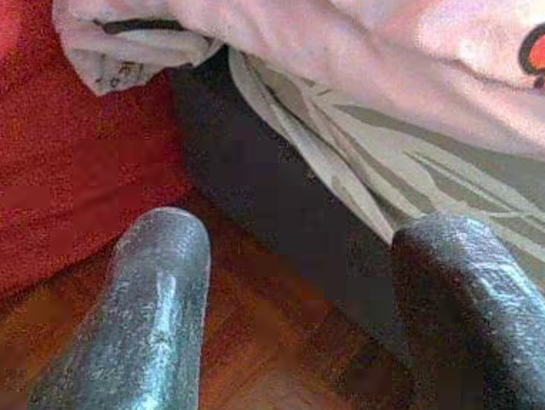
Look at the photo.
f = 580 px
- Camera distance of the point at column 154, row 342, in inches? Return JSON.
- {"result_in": 2.5}
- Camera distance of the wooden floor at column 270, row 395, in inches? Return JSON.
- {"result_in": 22.9}
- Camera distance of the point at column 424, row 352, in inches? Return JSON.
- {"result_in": 3.7}
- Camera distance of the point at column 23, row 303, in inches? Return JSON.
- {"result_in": 23.9}
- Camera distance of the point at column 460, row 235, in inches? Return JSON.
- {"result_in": 3.6}
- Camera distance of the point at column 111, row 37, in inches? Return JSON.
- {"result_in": 16.8}
